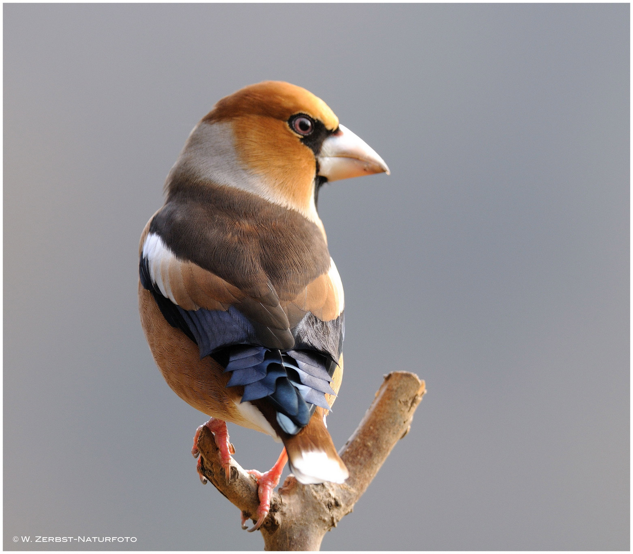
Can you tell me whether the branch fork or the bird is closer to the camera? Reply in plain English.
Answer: The bird.
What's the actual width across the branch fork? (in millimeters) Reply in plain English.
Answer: The branch fork: about 69 mm.
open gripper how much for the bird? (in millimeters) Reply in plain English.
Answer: About 56 mm, judging by the image.
